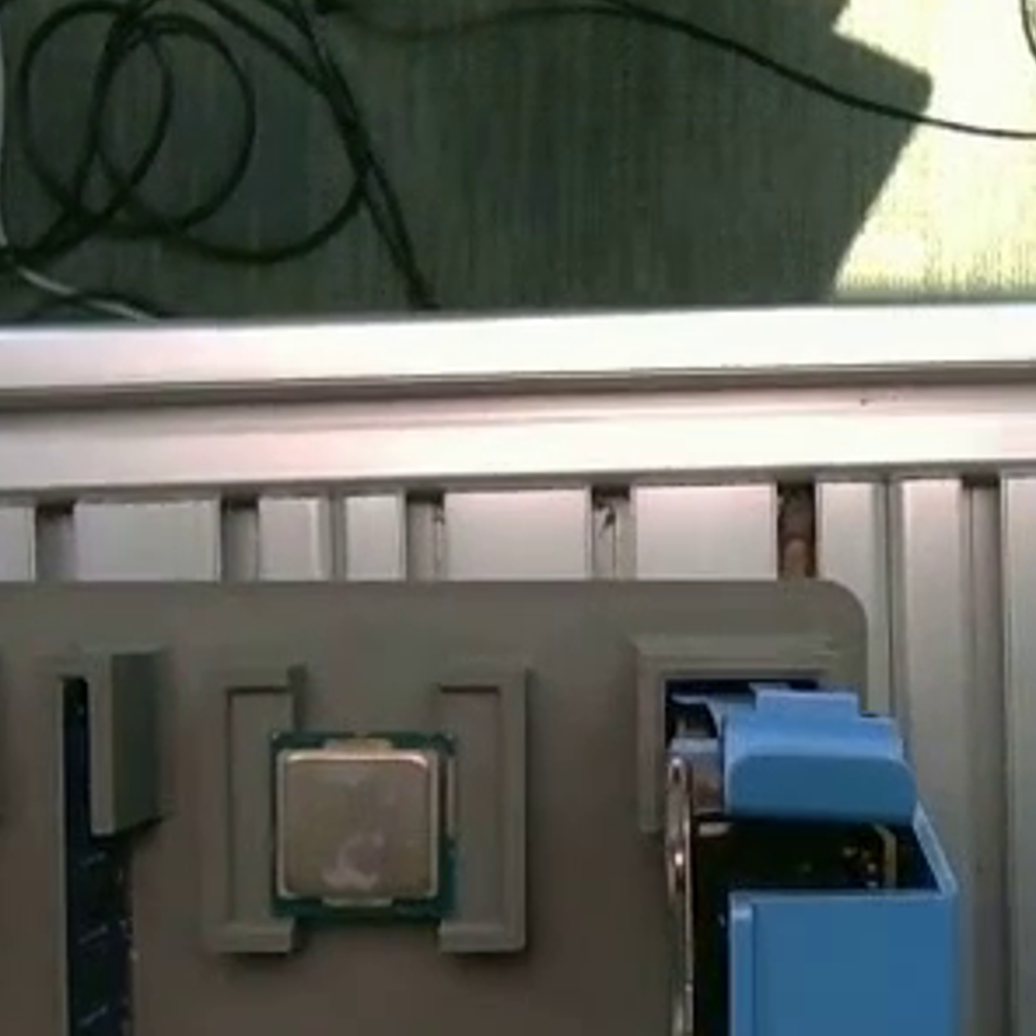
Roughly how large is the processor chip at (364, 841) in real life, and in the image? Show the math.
Actual size ≈ 3.6 cm
Edges: (364, 736), (364, 915)
Size in the image = 915 - 736 = 179 px
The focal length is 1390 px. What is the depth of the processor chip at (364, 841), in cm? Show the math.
Depth = focal length · actual size / size in the image = 1390 · 3.6 / 179 = 28.0 cm
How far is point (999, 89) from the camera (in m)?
1.126
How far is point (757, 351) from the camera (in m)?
0.296
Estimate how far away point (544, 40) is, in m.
1.119
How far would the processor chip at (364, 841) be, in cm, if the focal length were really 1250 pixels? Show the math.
Depth = focal length · actual size / size in the image = 1250 · 3.6 / 179 = 25.1 cm
